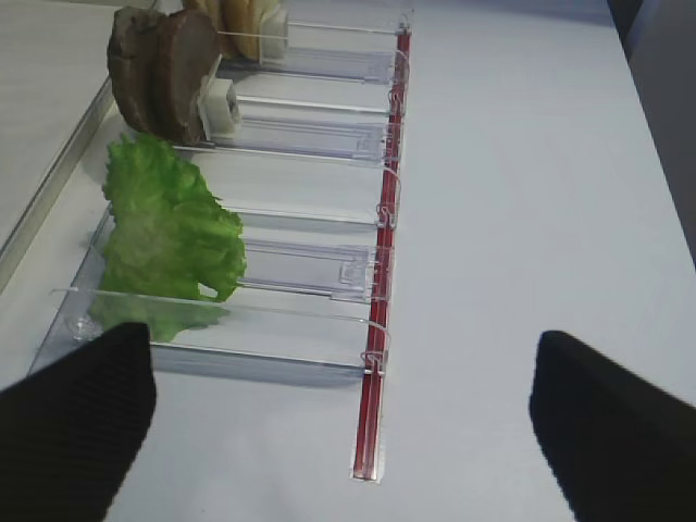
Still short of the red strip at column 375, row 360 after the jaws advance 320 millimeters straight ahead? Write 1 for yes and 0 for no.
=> 0
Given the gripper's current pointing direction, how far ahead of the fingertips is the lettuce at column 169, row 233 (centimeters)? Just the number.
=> 15.8
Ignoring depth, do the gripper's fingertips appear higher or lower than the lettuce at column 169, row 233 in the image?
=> lower
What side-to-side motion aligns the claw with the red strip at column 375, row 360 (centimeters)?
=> right: 1.6
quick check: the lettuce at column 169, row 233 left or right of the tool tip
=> left
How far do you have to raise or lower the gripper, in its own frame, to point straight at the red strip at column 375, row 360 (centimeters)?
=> down: 10.5
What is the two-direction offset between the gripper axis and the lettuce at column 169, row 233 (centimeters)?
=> left: 9.4 and down: 2.9
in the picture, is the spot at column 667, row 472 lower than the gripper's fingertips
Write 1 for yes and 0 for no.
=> 1
